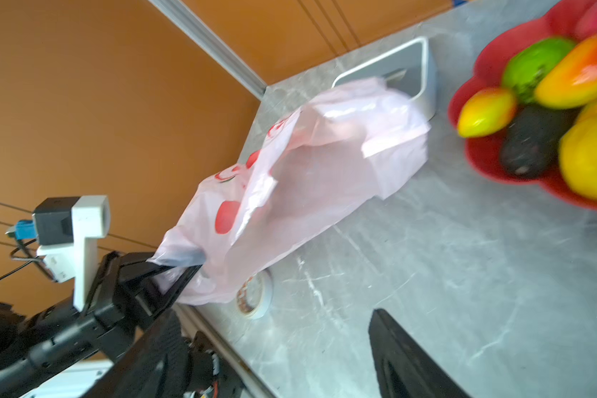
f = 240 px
Query: Between the red dish at pixel <556, 22> and the dark avocado at pixel <540, 125>, what's the distance (centimeters)? Format: JSON
Result: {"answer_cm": 14.4}
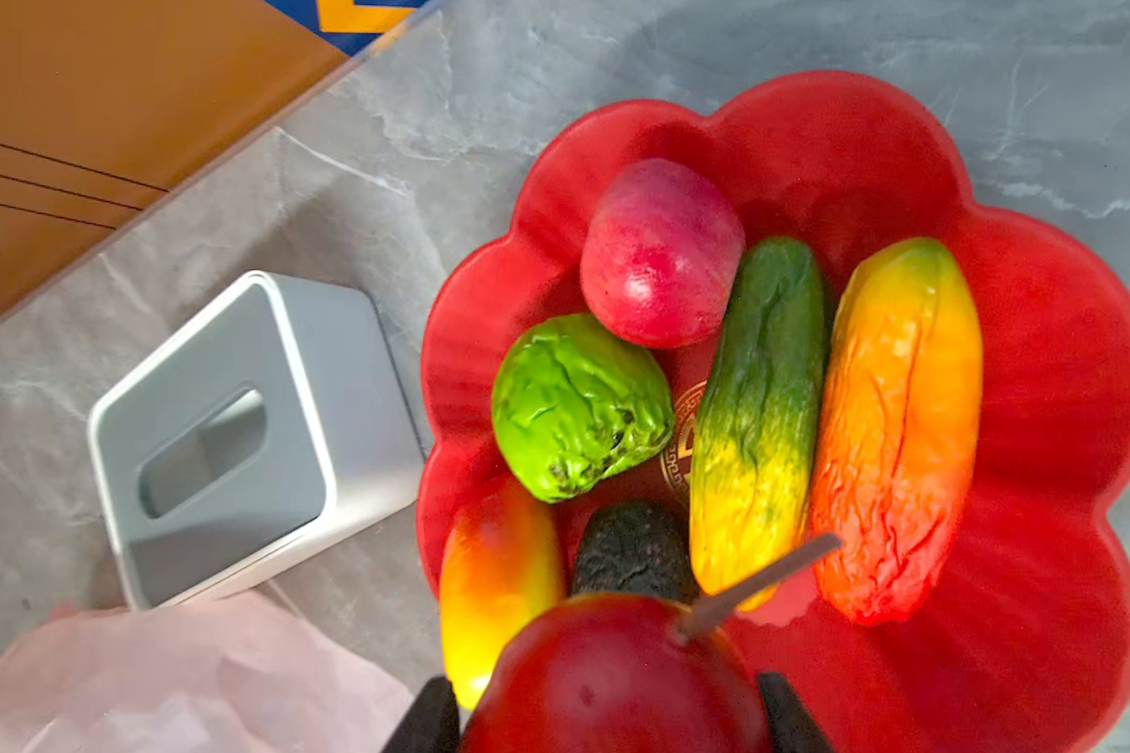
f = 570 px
Query: Between the long orange-red fruit at pixel <899, 433> and the red dish at pixel <971, 696>, what's the distance (centimeters)? Format: JSON
Result: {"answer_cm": 8.3}
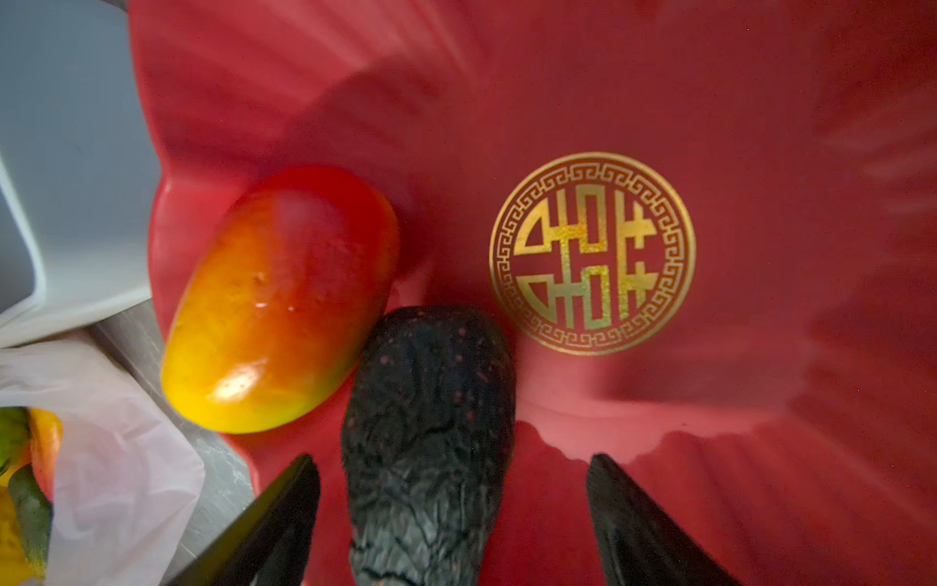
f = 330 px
Query: Between the glossy yellow-red mango at pixel <284, 300> and the red dish at pixel <753, 395>, what's the distance (centimeters)? Format: JSON
Result: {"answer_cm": 13.2}
